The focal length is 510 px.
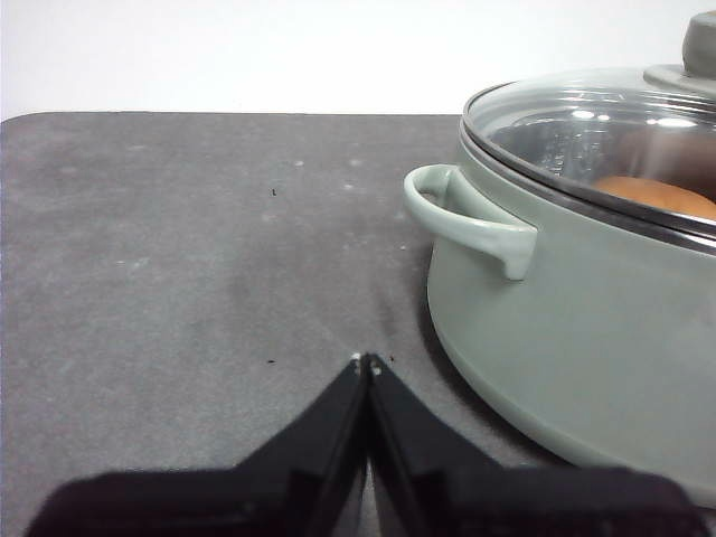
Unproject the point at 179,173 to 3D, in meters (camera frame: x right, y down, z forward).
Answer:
(-0.196, -0.100, 0.534)

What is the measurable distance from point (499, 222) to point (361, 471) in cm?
13.1

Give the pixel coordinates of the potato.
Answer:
(659, 198)

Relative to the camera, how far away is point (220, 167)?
1.829 feet

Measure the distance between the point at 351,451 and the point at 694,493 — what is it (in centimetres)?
17.6

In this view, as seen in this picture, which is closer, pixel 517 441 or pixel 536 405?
pixel 536 405

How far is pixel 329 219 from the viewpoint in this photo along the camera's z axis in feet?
1.52

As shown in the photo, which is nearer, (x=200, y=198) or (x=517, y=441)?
(x=517, y=441)

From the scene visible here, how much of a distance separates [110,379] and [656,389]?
0.886 feet

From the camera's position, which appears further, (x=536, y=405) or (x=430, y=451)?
(x=536, y=405)

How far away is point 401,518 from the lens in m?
0.08

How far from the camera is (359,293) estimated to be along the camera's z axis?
1.208ft

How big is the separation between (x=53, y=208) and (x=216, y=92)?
329 mm

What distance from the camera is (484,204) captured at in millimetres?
222

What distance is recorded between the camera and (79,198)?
47.6 cm

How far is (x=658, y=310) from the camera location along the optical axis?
0.18m

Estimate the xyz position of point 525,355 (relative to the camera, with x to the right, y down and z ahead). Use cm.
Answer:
(7.0, 3.8, 22.5)

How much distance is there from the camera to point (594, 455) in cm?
21.6
